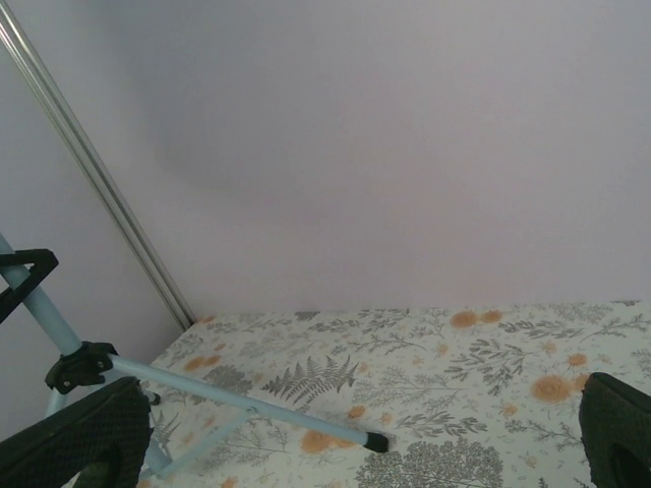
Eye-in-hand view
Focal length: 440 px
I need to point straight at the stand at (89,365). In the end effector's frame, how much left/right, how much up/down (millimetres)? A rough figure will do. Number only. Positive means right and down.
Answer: -274, 214
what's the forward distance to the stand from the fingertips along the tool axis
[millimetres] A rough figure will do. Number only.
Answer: 255
